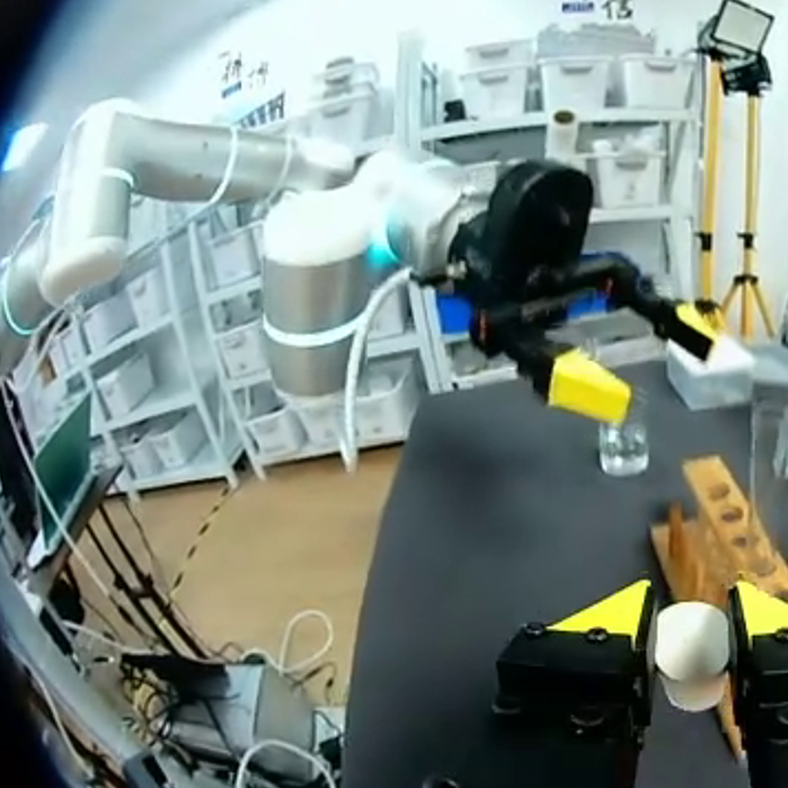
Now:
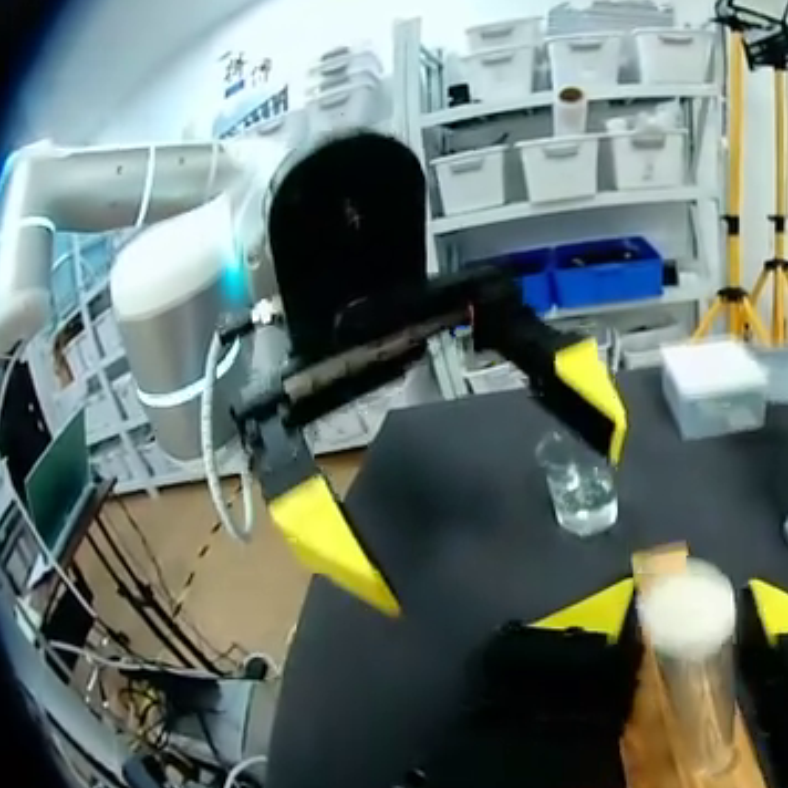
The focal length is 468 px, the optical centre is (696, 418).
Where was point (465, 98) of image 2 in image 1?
[461, 114]
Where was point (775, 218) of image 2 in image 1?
[744, 235]
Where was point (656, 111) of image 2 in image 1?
[641, 135]
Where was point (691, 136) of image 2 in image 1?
[668, 158]
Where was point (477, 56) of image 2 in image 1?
[475, 74]
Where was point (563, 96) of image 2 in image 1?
[557, 117]
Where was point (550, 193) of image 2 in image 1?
hidden
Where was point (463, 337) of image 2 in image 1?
[453, 344]
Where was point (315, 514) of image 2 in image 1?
[580, 367]
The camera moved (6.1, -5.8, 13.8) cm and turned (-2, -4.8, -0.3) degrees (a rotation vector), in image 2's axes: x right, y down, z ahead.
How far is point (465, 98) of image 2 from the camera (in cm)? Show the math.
Match in image 1: (461, 114)
Lens distortion: too large to triangulate
Depth: about 138.4 cm
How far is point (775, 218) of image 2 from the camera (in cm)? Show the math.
Match in image 1: (744, 235)
Lens distortion: too large to triangulate
Depth: about 182.0 cm
